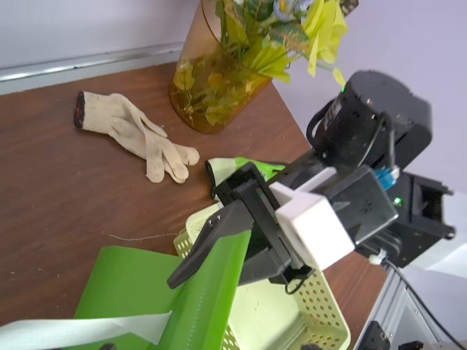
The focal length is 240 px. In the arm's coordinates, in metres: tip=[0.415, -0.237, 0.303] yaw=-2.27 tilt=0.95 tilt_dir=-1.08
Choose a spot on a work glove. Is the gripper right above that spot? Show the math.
Work glove: at (137, 134)
Spot straight below the gripper: (109, 324)
Gap right in the picture ≈ 0.003 m
Gap up in the picture ≈ 0.276 m
Picture right, in the arm's axes = (cos(yaw), sin(yaw)) = (cos(-2.27), sin(-2.27)) = (-0.644, -0.765)
Picture up, in the arm's axes = (-sin(yaw), cos(yaw)) = (0.765, -0.644)
Move = gap right * picture right + gap up * picture up = 0.003 * (-0.644, -0.765) + 0.276 * (0.765, -0.644) = (0.209, -0.180) m
Goal = tip + move = (0.415, -0.237) + (0.209, -0.180) = (0.624, -0.417) m
Length of the move = sqrt(0.209^2 + (-0.180)^2) = 0.276 m
Lined up (within 0.02 m)? 0.276 >= 0.02, so no
